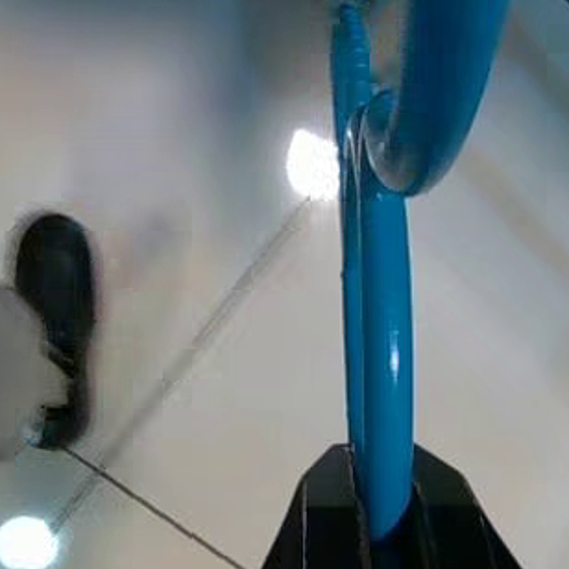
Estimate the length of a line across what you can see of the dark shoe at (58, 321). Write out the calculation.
Physical span ≈ 19.1 cm
Edges: (48, 213), (71, 443)
Apparent span = √((71 − 48)² + (443 − 213)²) = 231 px
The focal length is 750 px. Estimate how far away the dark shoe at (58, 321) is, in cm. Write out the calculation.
Distance from the camera = focal length × physical span / apparent span = 750 × 19.1 / 231 = 62.0 cm
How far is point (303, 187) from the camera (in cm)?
64.9
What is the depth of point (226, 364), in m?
0.652
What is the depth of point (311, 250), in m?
0.664
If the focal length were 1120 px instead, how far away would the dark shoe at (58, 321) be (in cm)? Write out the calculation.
Distance from the camera = focal length × physical span / apparent span = 1120 × 19.1 / 231 = 92.6 cm
